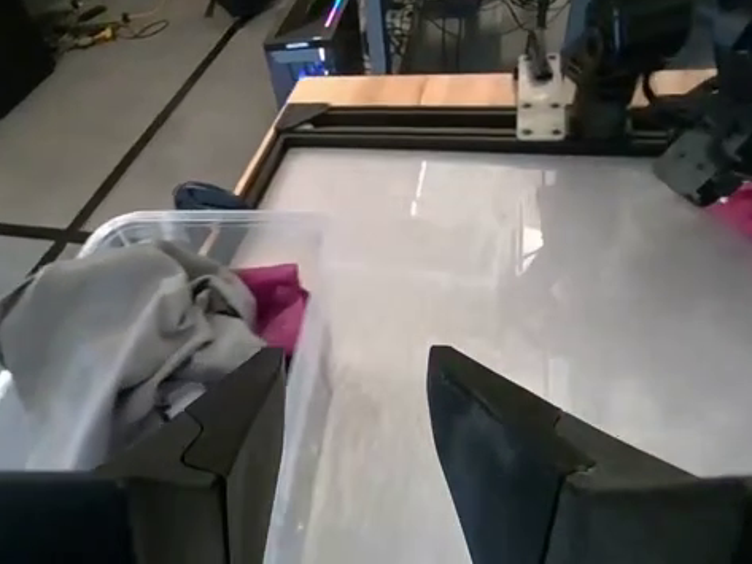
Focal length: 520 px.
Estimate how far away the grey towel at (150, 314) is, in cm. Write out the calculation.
True size ≈ 14.9 cm
Edges: (20, 398), (223, 268)
Apparent size = sqrt((223 - 20)^2 + (398 - 268)^2) = 241 px
Distance from the camera = focal length * true size / apparent size = 520 * 14.9 / 241 = 32.1 cm
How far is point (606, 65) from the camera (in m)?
0.488
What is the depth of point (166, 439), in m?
0.065
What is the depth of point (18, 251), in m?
2.144
